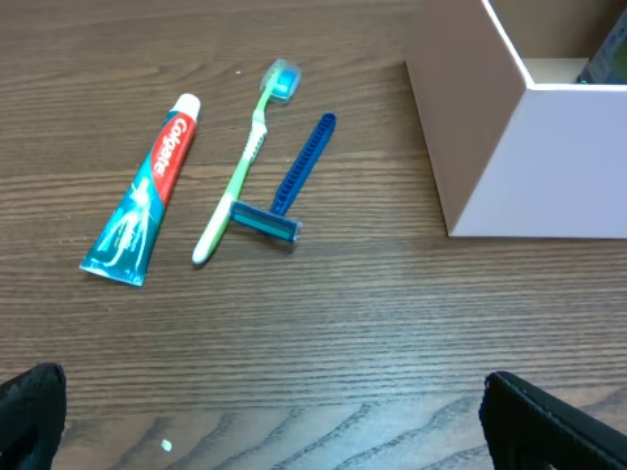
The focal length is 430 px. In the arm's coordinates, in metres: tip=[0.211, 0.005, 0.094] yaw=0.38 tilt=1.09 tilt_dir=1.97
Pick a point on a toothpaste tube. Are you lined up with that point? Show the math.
Toothpaste tube: at (116, 259)
Going straight down, the gripper lands at: (279, 462)
Error right in the image ≈ -0.090 m
Error up in the image ≈ 0.097 m
Image right, in the arm's axes = (cos(yaw), sin(yaw)) = (cos(0.38), sin(0.38)) = (0.929, 0.371)
Image up, in the arm's axes = (-sin(yaw), cos(yaw)) = (-0.371, 0.929)
Move = error right · image right + error up · image up = -0.090 · (0.929, 0.371) + 0.097 · (-0.371, 0.929) = (-0.120, 0.057) m
Target = tip + move = (0.211, 0.005) + (-0.120, 0.057) = (0.091, 0.062) m
Length of the move = √((-0.120)² + 0.057²) = 0.133 m
Lined up (within 0.02 m)? 0.133 ≥ 0.02, so no
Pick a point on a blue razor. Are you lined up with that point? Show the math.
Blue razor: at (268, 221)
Going straight down, the gripper lands at: (279, 462)
Error right in the image ≈ -0.008 m
Error up in the image ≈ 0.121 m
Image right, in the arm's axes = (cos(yaw), sin(yaw)) = (cos(0.38), sin(0.38)) = (0.929, 0.371)
Image up, in the arm's axes = (-sin(yaw), cos(yaw)) = (-0.371, 0.929)
Move = error right · image right + error up · image up = -0.008 · (0.929, 0.371) + 0.121 · (-0.371, 0.929) = (-0.052, 0.109) m
Target = tip + move = (0.211, 0.005) + (-0.052, 0.109) = (0.159, 0.114) m
Length of the move = √((-0.052)² + 0.109²) = 0.121 m
Lined up (within 0.02 m)? 0.121 ≥ 0.02, so no
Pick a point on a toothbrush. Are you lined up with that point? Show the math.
Toothbrush: at (282, 77)
Going straight down, the gripper lands at: (279, 462)
Error right in the image ≈ 0.000 m
Error up in the image ≈ 0.266 m
Image right, in the arm's axes = (cos(yaw), sin(yaw)) = (cos(0.38), sin(0.38)) = (0.929, 0.371)
Image up, in the arm's axes = (-sin(yaw), cos(yaw)) = (-0.371, 0.929)
Move = error right · image right + error up · image up = 0.000 · (0.929, 0.371) + 0.266 · (-0.371, 0.929) = (-0.099, 0.247) m
Target = tip + move = (0.211, 0.005) + (-0.099, 0.247) = (0.112, 0.252) m
Length of the move = √((-0.099)² + 0.247²) = 0.266 m
Lined up (within 0.02 m)? 0.266 ≥ 0.02, so no
